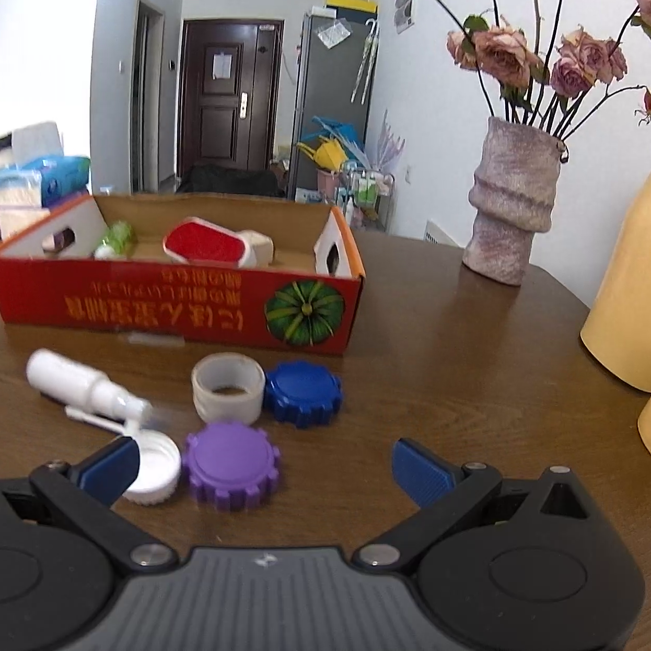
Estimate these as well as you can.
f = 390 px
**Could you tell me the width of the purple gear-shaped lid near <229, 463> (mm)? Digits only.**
51

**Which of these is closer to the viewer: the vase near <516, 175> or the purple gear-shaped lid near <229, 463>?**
purple gear-shaped lid

